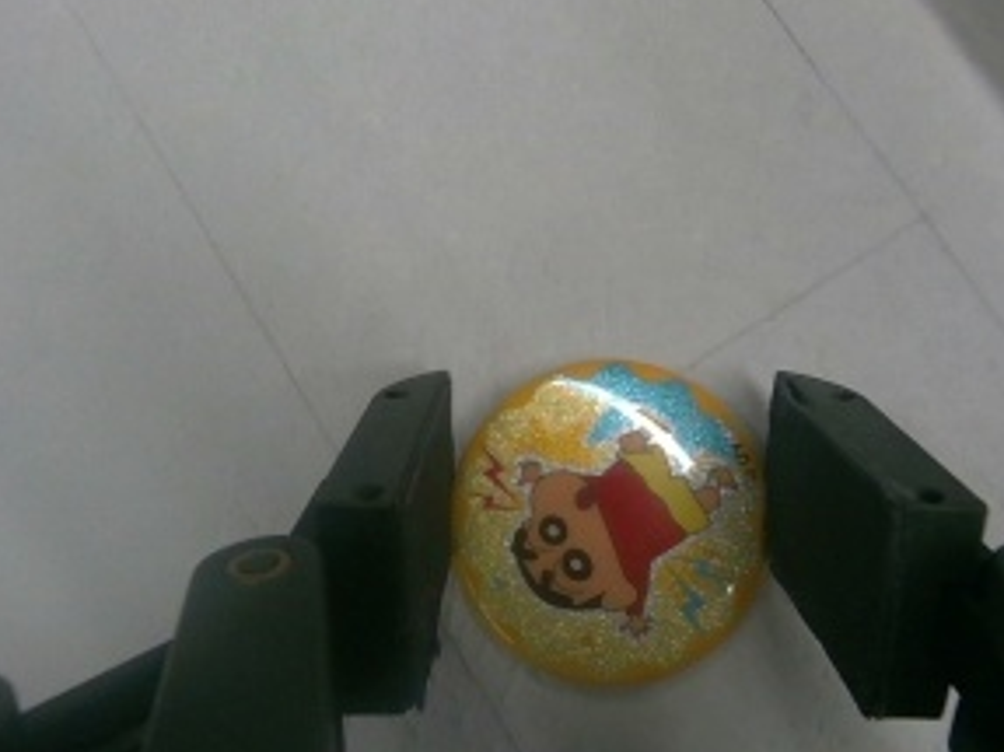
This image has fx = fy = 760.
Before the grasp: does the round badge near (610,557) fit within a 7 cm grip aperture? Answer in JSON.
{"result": true}
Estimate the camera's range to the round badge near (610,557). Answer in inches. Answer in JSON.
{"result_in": 3.3}
